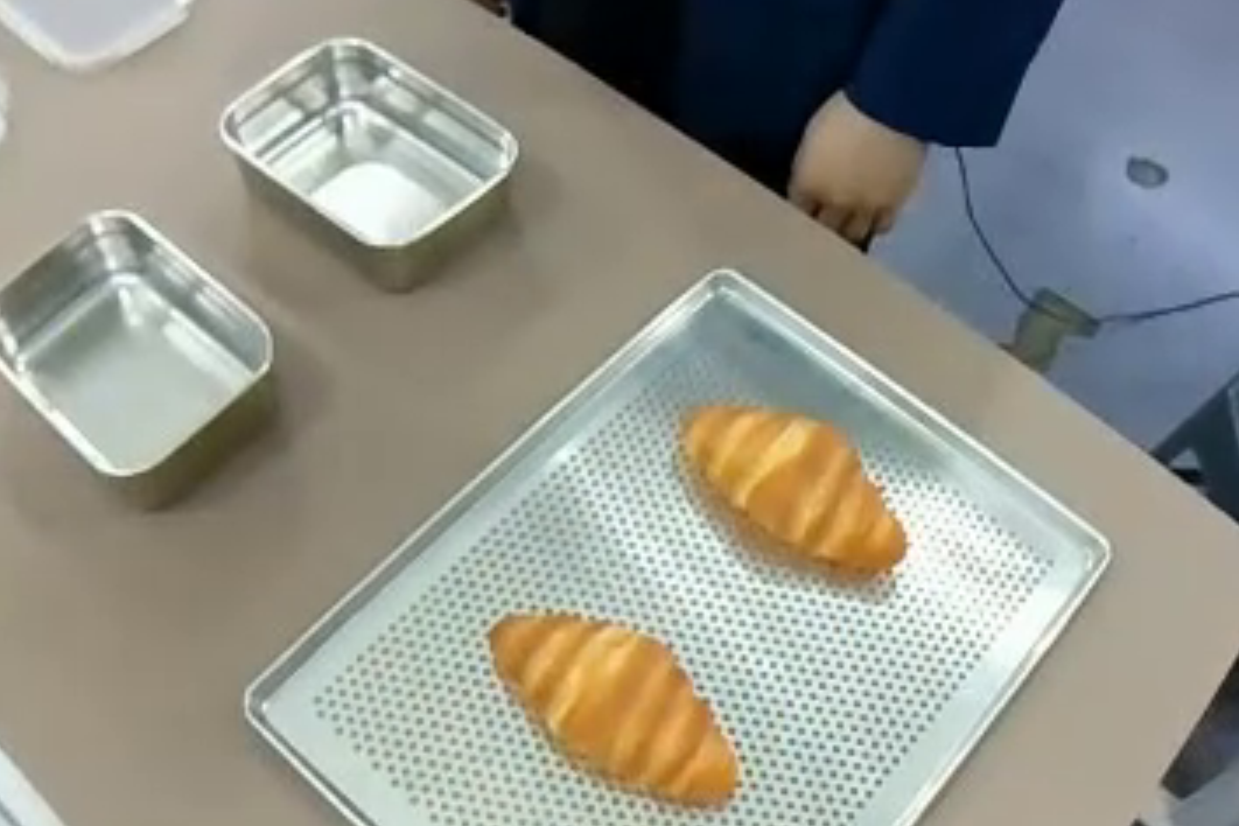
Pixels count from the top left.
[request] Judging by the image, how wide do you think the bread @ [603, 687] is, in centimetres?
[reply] approx. 7.2 centimetres
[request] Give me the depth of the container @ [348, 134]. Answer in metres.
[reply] approx. 0.832 metres
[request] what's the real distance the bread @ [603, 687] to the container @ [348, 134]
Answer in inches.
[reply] approx. 18.2 inches
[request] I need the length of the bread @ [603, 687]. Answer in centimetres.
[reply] approx. 13.5 centimetres
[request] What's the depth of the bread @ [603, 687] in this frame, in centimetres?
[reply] approx. 62.1 centimetres
